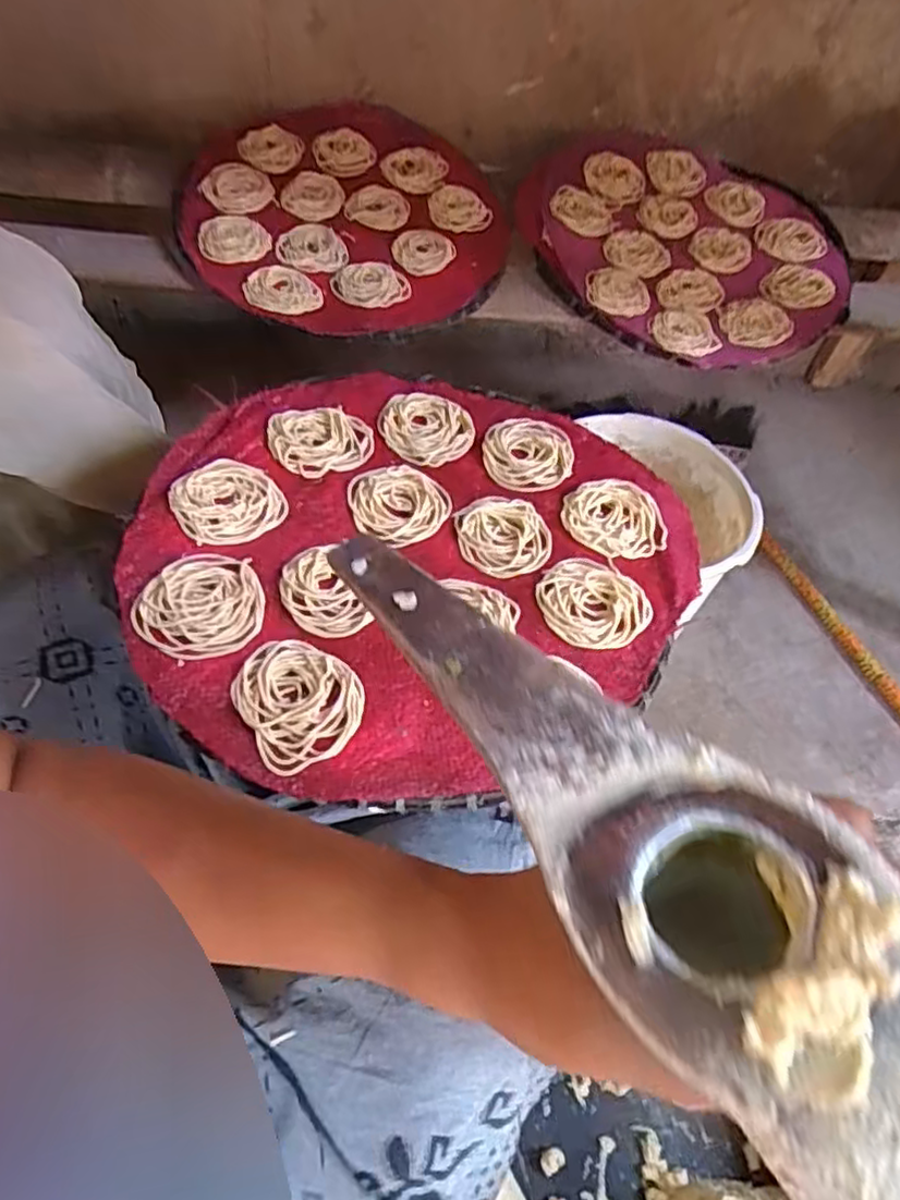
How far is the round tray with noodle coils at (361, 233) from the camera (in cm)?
78.6
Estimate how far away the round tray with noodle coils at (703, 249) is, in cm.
83.9
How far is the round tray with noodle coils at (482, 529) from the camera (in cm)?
47.2
